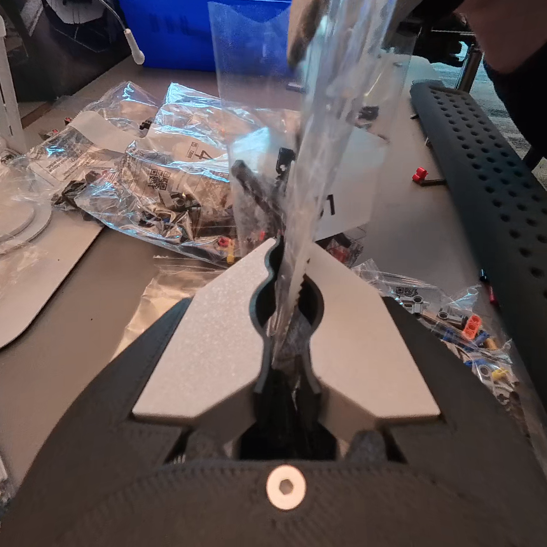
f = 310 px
**Is the spot at (247,445) more in the foreground than the spot at (193,9)?**
yep

**Is the spot at (509,131) more in the foreground than the spot at (124,425)?**
nope

**Is the spot at (28,432) more in the foreground than the spot at (287,167)?**
nope

**Range to the spot at (122,206)? Roughly is fine.**
The range from the camera to the spot at (122,206) is 25 cm.

